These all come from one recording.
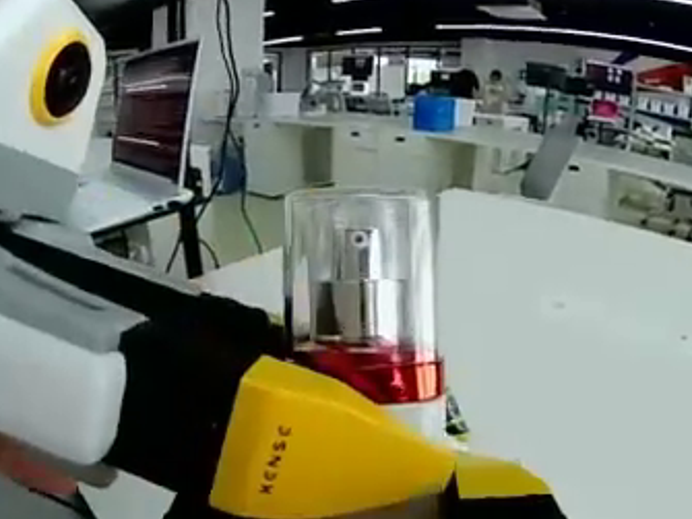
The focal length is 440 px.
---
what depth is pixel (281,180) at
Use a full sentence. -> Pixel (281,180) has a depth from the camera of 3834 millimeters.
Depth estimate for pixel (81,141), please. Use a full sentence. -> The depth of pixel (81,141) is 118 millimeters.
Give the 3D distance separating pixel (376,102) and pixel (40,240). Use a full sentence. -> Between pixel (376,102) and pixel (40,240), the distance is 5423 millimeters.
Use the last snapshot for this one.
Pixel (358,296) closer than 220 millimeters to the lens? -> Yes.
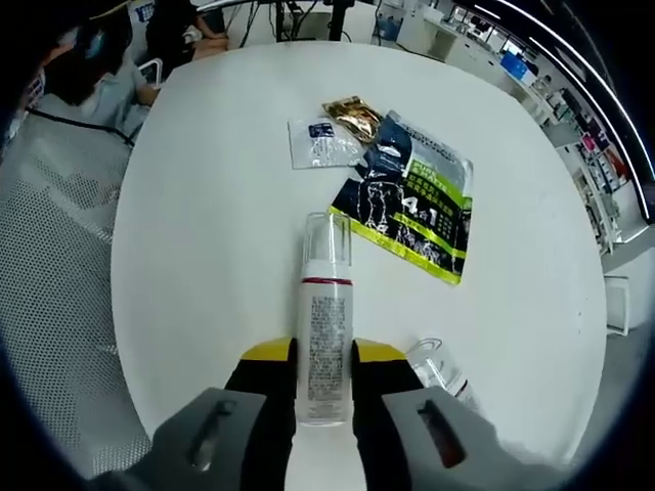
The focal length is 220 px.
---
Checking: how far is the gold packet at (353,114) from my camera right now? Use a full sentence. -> The gold packet at (353,114) has a depth from the camera of 194 millimeters.
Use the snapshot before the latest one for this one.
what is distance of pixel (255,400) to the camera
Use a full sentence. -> Along the camera's viewing axis, pixel (255,400) is 66 millimeters out.
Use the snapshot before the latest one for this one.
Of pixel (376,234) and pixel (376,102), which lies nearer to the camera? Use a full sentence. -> Comparing pixel (376,234) with pixel (376,102), the nearer to the camera is pixel (376,234).
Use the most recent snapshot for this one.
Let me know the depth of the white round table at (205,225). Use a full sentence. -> Relative to the camera, the white round table at (205,225) sits at a depth of 140 millimeters.
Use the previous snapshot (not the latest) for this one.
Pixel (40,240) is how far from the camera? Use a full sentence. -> The z-distance from the camera to pixel (40,240) is 103 millimeters.
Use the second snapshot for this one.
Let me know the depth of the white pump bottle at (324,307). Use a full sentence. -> Relative to the camera, the white pump bottle at (324,307) sits at a depth of 106 millimeters.
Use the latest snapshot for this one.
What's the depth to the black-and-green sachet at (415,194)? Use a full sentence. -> The scene depth at the black-and-green sachet at (415,194) is 168 millimeters.
